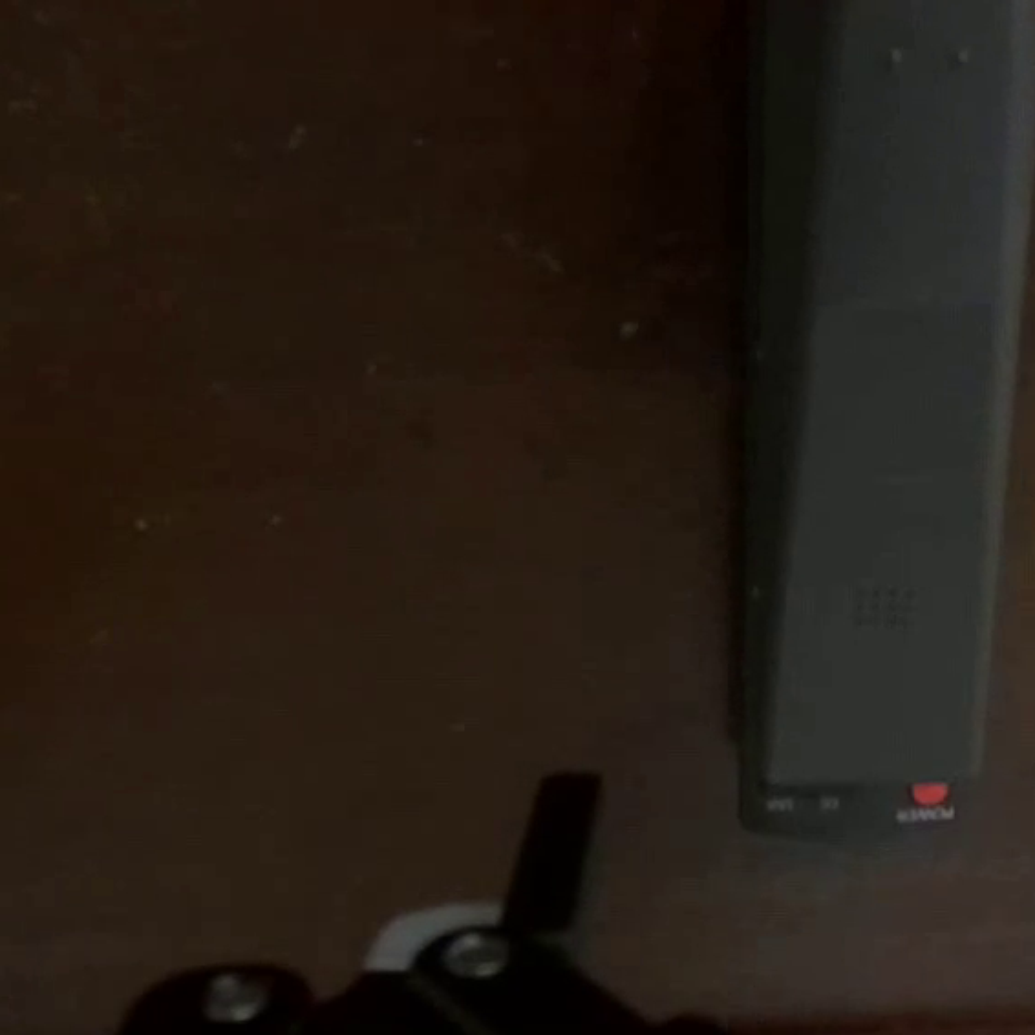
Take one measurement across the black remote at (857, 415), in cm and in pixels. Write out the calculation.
Actual size ≈ 5.1 cm
Opposite edges: (742, 412), (1010, 421)
Apparent size = √((1010 − 742)² + (421 − 412)²) = 268 px
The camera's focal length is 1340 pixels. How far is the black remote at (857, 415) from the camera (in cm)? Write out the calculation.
Depth = focal length × actual size ÷ apparent size = 1340 × 5.1 ÷ 268 = 25.5 cm
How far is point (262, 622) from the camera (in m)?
0.294
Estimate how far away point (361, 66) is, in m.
0.247
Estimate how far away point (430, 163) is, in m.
0.254
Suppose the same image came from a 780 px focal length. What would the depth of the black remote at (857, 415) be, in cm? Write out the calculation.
Depth = focal length × actual size ÷ apparent size = 780 × 5.1 ÷ 268 = 14.8 cm
